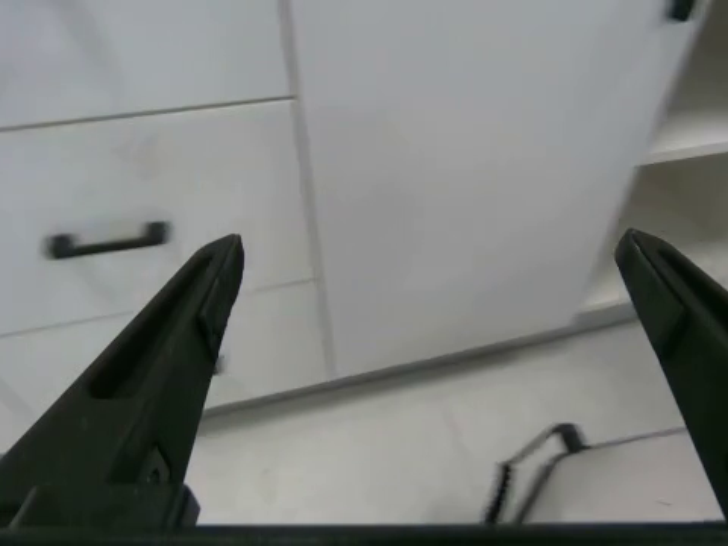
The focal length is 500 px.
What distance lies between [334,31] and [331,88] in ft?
0.151

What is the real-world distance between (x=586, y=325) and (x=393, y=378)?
36.3 cm

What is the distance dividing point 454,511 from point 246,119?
0.578 metres

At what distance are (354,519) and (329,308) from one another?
0.309 m

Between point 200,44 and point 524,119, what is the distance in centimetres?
29.9

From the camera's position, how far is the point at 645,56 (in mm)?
465

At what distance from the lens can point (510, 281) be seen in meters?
0.650

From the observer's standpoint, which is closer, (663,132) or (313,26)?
(313,26)

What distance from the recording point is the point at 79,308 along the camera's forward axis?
0.528m

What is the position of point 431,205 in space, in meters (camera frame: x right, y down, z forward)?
(0.072, -0.072, 0.529)

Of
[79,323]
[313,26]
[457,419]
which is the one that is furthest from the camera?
[457,419]

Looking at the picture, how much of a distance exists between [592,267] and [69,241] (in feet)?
2.047

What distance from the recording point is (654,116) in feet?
1.700

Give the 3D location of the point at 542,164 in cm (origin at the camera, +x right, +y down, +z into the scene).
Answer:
(19.4, -11.8, 52.6)

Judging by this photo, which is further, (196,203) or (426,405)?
(426,405)

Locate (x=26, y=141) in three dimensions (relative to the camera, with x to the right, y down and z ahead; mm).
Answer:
(-264, -103, 404)

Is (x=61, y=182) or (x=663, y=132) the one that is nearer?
(x=61, y=182)

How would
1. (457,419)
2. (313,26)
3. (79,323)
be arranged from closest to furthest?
(313,26) < (79,323) < (457,419)

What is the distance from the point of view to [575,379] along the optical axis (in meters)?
0.815

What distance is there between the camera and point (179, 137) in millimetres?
422

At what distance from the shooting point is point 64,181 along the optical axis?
1.415ft

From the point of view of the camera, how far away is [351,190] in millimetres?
492

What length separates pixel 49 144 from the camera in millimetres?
407
